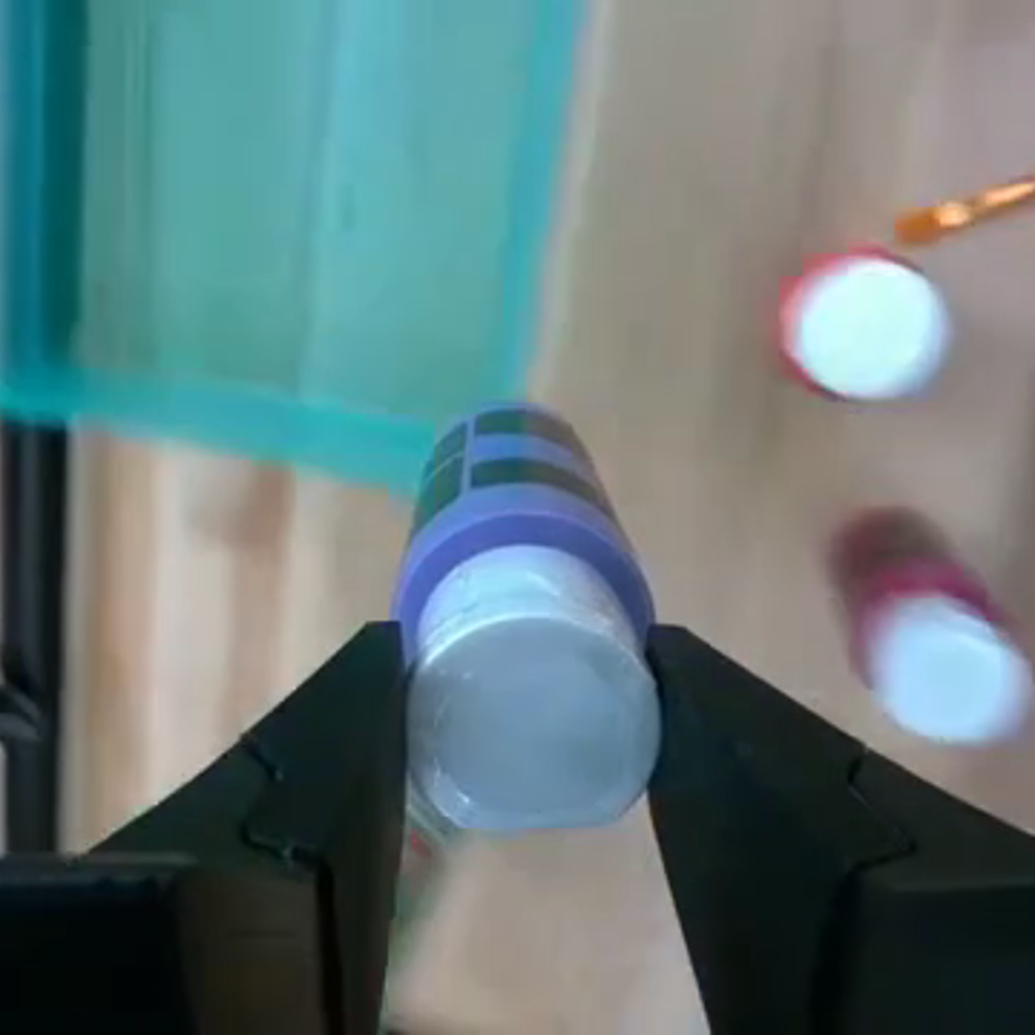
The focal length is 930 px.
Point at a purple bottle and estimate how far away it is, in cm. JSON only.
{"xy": [521, 587], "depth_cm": 9.6}
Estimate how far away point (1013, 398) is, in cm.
26.2
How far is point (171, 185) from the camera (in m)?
0.321
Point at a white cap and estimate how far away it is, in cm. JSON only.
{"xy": [947, 674], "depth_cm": 19.1}
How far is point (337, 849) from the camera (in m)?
0.067
